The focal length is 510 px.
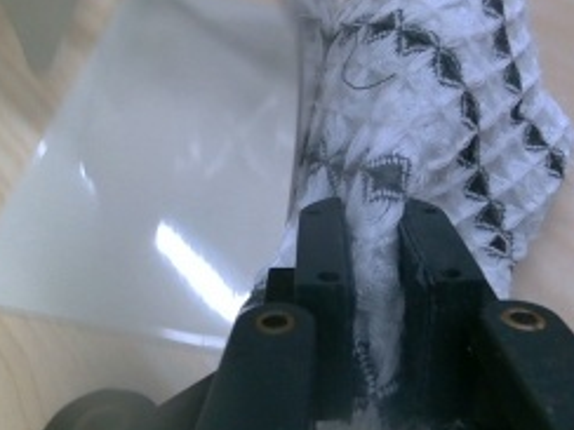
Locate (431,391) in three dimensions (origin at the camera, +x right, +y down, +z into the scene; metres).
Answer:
(0.022, 0.027, 0.076)

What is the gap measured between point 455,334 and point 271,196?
0.314 ft

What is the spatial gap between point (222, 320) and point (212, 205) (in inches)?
1.44

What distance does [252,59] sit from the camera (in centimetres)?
18.9

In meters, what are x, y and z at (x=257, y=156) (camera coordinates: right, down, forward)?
(-0.009, -0.019, 0.169)

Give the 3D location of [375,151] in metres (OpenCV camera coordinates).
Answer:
(0.017, -0.012, 0.096)

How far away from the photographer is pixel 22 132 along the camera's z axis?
0.557 feet

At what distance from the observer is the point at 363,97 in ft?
0.337

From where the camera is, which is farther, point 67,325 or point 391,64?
point 67,325

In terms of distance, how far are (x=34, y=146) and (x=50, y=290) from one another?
0.050 meters

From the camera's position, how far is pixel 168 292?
0.477ft

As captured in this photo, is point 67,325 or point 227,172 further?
point 227,172

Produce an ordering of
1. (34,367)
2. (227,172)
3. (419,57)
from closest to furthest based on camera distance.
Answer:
1. (419,57)
2. (34,367)
3. (227,172)

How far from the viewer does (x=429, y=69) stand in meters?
0.100

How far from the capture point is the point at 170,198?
0.524 ft

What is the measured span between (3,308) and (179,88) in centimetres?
8.9

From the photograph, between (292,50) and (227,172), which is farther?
(292,50)

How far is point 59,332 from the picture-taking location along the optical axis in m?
0.139

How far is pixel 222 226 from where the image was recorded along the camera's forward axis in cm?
15.6

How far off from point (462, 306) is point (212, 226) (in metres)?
0.096

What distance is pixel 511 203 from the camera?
0.124 m

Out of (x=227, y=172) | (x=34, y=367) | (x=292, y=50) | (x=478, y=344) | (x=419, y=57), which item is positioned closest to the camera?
(x=478, y=344)

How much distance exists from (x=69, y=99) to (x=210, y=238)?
0.237 feet
